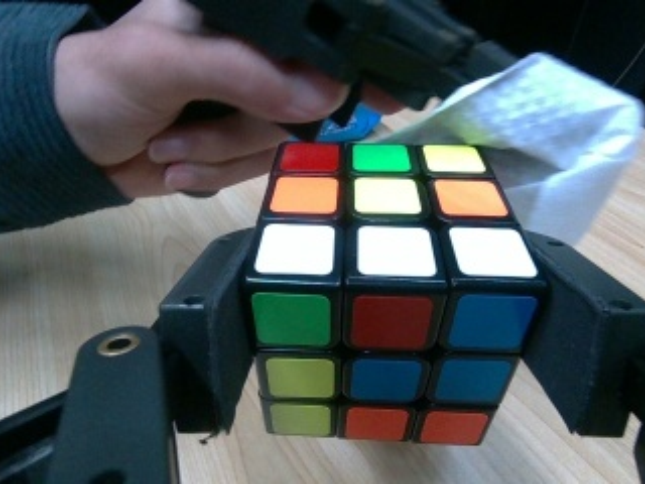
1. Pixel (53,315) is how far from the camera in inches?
9.5 in.
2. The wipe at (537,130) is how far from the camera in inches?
4.2 in.
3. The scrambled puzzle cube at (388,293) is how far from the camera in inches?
2.8 in.
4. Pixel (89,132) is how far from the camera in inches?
5.8 in.
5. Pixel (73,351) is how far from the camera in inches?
8.8 in.
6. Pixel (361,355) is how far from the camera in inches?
3.1 in.
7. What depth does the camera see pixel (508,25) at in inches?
52.9 in.
